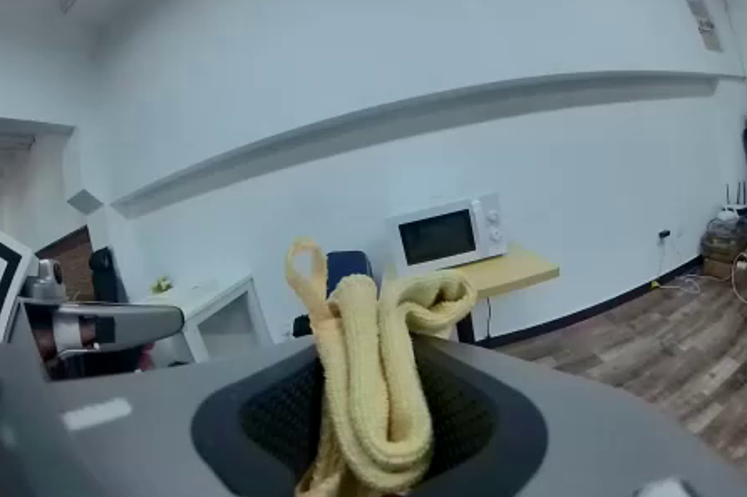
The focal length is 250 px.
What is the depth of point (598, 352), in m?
1.04
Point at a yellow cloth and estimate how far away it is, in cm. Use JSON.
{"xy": [377, 420], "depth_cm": 6.7}
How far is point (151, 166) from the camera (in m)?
1.29
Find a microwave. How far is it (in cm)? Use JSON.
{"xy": [454, 233], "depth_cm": 92.7}
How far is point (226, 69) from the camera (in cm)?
117.5
